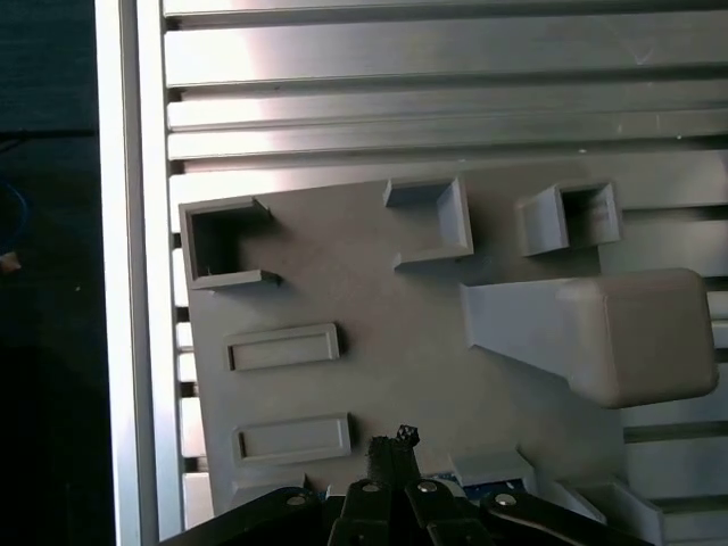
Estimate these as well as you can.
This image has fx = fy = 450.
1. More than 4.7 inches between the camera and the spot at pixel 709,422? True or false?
True.
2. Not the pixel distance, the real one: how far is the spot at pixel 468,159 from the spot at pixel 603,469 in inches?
7.1 inches.
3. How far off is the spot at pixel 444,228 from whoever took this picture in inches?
8.9 inches.
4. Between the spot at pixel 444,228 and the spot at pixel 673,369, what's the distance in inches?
5.5 inches.
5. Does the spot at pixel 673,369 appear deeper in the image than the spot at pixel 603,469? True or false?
False.
